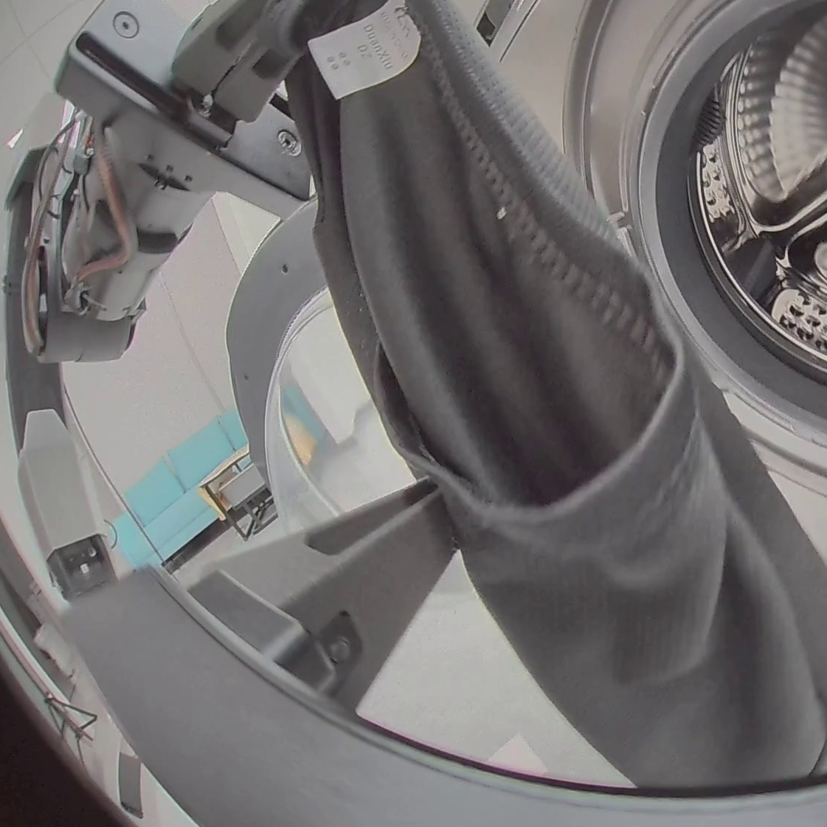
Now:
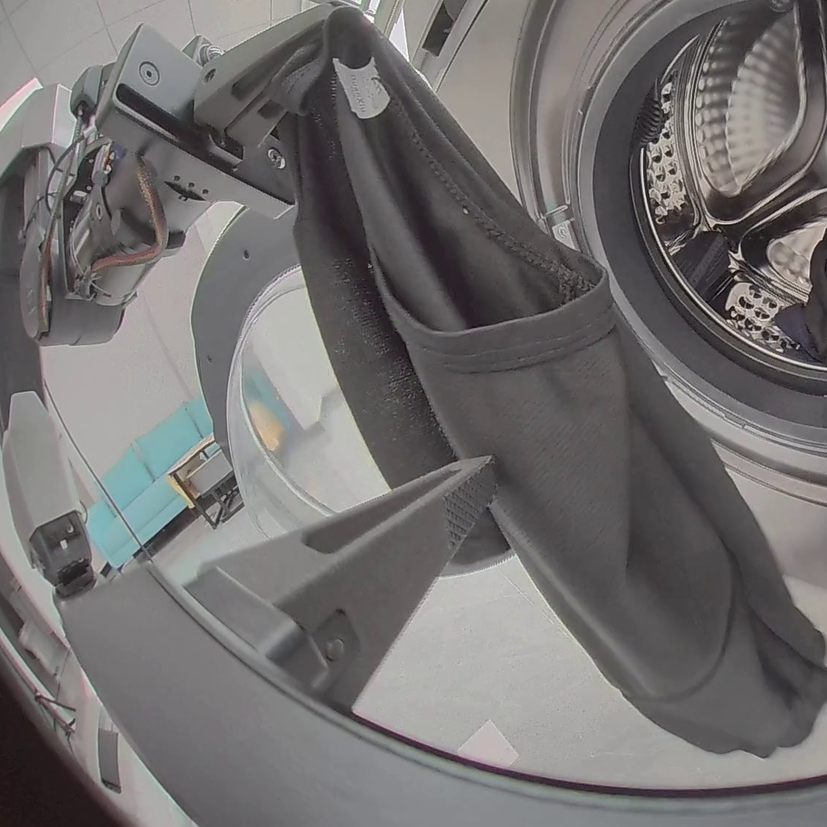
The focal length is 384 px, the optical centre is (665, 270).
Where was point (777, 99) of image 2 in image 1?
[817, 101]
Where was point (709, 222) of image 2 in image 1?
[754, 229]
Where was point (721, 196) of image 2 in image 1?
[767, 202]
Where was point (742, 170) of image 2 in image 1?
[787, 174]
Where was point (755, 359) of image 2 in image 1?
[817, 368]
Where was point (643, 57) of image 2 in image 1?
[714, 54]
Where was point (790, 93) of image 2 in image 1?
out of view
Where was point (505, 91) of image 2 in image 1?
[556, 96]
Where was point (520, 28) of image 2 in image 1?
[573, 29]
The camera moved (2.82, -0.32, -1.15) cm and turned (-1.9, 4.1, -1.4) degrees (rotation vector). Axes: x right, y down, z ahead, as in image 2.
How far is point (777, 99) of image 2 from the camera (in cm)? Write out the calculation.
Match in image 1: (817, 101)
Lens distortion: too large to triangulate
Depth ≈ 44.1 cm
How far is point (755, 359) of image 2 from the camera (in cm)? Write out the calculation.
Match in image 1: (817, 368)
Lens distortion: too large to triangulate
Depth ≈ 35.1 cm
